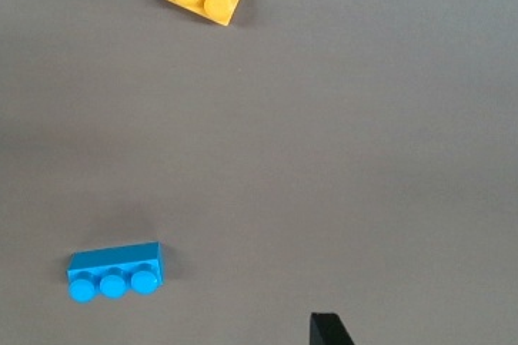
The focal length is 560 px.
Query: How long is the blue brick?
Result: Roughly 10 cm
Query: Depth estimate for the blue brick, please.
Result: Roughly 56 cm
